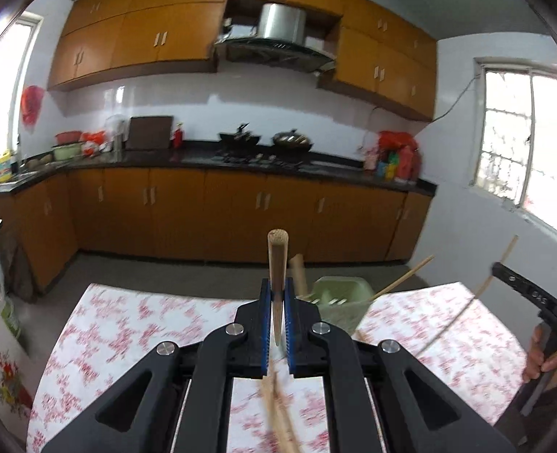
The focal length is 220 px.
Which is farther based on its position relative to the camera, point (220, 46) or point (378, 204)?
point (378, 204)

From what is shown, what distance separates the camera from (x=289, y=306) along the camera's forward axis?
0.097 m

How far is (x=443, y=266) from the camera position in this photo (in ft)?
5.134

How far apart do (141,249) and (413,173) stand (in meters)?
2.426

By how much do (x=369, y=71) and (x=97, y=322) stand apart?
6.852 ft

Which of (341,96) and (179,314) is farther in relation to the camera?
(341,96)

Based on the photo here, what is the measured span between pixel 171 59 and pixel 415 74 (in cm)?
202.1

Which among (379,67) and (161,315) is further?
(379,67)

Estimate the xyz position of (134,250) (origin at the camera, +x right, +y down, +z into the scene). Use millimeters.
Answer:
(-1065, 172, 1412)

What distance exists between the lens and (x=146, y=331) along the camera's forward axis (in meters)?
0.339

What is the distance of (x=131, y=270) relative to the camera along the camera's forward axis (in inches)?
53.30

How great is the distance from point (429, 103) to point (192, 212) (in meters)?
2.281

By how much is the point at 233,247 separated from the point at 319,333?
1.526m

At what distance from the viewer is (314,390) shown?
295 millimetres

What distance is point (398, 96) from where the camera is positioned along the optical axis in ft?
4.866

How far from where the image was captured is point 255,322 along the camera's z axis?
0.087 meters

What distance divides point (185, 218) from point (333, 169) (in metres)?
1.192

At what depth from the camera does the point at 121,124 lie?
1448mm

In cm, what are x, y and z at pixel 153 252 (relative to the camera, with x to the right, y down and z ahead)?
(-91.7, 18.9, 145.1)

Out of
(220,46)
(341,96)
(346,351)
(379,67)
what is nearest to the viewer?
(346,351)

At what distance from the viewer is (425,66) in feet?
4.505

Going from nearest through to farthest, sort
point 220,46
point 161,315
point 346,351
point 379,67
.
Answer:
point 346,351 < point 161,315 < point 220,46 < point 379,67

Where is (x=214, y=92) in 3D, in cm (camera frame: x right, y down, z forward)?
(-53.2, -111.4, 157.5)
